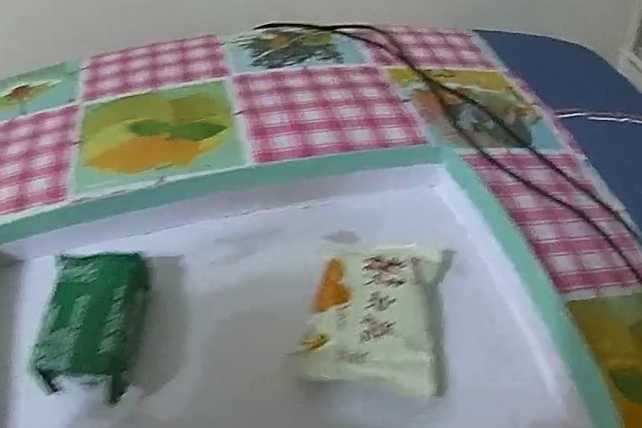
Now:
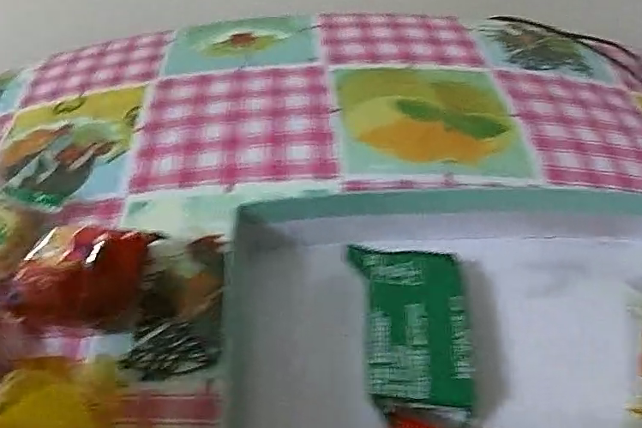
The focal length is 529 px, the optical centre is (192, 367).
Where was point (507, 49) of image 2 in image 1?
[255, 54]
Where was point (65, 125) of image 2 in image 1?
out of view
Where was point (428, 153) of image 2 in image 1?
[145, 163]
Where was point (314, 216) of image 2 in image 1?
[29, 234]
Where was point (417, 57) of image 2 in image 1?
[164, 79]
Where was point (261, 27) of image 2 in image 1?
[40, 77]
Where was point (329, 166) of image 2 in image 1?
[61, 191]
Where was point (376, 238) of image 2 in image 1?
[81, 244]
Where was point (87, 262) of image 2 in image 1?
out of view
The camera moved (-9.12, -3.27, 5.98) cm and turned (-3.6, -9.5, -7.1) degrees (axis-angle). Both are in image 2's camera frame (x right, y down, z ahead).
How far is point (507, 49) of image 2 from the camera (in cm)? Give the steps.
Same point in image 1: (255, 54)
Lens distortion: too large to triangulate
Depth by eye ≈ 29.3 cm
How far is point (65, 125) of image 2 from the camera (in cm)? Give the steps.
Same point in image 1: out of view, so can't triangulate
Depth by eye ≈ 34.6 cm
